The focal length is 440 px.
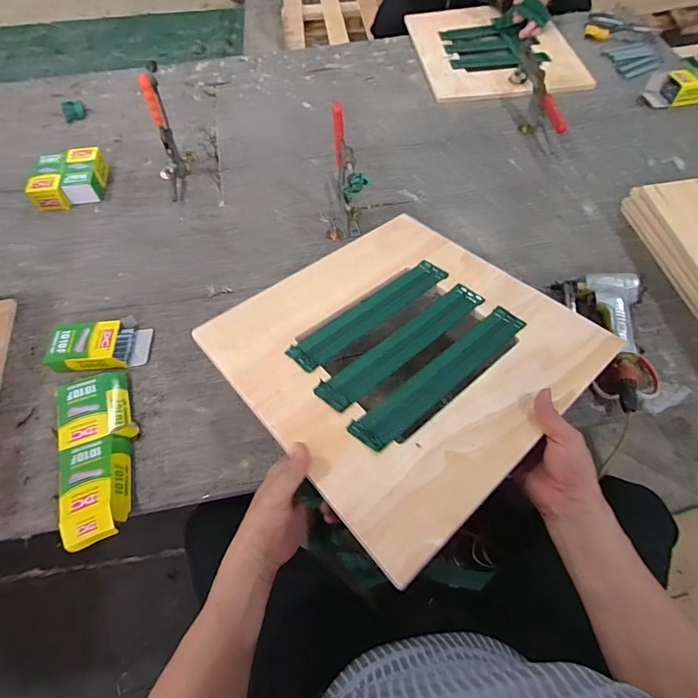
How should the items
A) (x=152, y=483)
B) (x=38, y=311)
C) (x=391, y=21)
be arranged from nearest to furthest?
(x=152, y=483)
(x=38, y=311)
(x=391, y=21)

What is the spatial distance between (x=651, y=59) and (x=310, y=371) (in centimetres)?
126.7

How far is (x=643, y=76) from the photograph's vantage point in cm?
110.4

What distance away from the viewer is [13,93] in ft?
3.817

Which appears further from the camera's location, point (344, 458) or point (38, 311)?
point (38, 311)

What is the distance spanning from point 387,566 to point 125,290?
27.52 inches

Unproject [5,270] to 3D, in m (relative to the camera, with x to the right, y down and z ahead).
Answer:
(-0.669, -0.152, 0.863)

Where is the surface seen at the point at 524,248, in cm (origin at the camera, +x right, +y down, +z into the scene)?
(33.8, -19.3, 85.4)

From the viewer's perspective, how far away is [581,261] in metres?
0.835

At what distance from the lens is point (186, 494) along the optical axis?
65.1 centimetres

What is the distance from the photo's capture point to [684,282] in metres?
0.757

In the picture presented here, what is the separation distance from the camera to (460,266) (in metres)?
0.685

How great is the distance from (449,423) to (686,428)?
1049 millimetres

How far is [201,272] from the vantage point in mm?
851

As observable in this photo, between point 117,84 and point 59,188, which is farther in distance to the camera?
point 117,84

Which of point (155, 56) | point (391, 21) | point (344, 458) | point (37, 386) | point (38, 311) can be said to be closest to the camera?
point (344, 458)

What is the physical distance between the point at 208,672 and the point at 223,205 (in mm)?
819

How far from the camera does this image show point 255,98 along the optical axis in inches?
45.93

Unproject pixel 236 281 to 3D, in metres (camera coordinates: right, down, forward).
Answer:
(-0.212, -0.128, 0.836)

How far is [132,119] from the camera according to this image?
1.104 meters

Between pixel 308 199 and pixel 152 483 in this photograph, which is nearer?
pixel 152 483

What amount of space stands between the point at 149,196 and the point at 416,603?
1.009 meters

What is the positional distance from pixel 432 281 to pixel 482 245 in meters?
0.261
